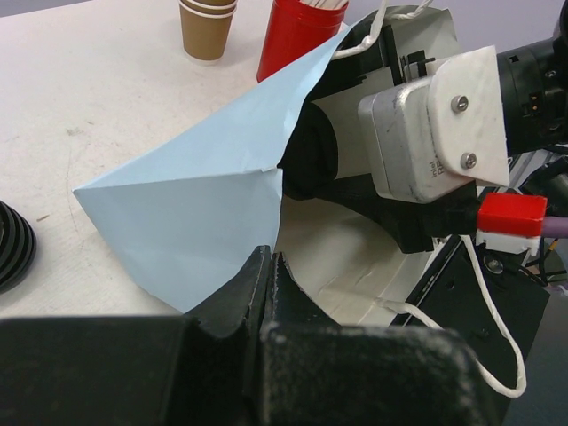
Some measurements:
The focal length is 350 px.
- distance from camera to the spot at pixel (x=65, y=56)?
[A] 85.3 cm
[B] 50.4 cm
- [B] 50.4 cm
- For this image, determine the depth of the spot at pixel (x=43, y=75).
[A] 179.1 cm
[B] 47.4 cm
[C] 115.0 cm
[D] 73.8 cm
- [B] 47.4 cm
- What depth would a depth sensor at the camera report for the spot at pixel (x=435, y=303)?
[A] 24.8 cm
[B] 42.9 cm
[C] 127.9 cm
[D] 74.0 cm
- [B] 42.9 cm
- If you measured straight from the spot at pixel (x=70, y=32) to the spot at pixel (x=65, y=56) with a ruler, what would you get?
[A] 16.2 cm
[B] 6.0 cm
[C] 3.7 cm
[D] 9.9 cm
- [B] 6.0 cm
